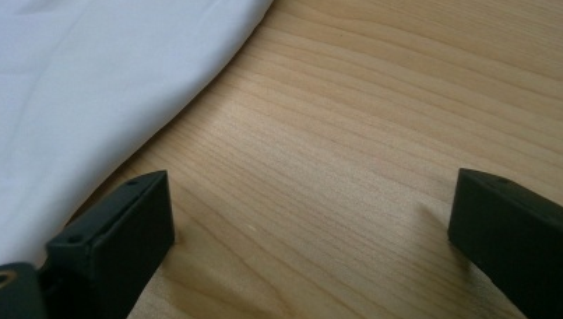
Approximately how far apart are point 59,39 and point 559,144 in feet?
0.677

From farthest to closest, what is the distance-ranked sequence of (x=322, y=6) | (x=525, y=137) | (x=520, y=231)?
(x=322, y=6)
(x=525, y=137)
(x=520, y=231)

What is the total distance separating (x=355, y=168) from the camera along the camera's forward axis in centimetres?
10.8

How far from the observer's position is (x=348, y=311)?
8.6 centimetres

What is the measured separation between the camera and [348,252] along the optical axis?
9.4 centimetres

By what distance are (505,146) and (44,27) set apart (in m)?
0.199

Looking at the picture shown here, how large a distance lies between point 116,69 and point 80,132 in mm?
31

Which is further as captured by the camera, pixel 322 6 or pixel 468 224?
pixel 322 6

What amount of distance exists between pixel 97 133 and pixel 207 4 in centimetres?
7.7

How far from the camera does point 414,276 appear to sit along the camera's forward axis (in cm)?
9.0

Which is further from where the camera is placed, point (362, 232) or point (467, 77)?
point (467, 77)

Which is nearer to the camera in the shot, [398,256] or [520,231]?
[520,231]

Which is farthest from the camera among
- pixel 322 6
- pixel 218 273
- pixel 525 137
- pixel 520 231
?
pixel 322 6

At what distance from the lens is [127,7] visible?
139 mm

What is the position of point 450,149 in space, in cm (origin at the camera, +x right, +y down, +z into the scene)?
(6.2, -0.4, 11.1)

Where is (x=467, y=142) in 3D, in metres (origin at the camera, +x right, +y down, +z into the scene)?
(0.069, -0.006, 0.112)

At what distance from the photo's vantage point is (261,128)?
0.116 metres

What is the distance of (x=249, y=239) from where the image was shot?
3.77 inches

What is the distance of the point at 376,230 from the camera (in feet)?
0.318

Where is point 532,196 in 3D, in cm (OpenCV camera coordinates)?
(5.6, 0.8, 6.7)

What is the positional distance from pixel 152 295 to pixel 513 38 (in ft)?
0.586

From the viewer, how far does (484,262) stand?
0.244ft

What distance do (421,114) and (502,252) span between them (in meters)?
0.063
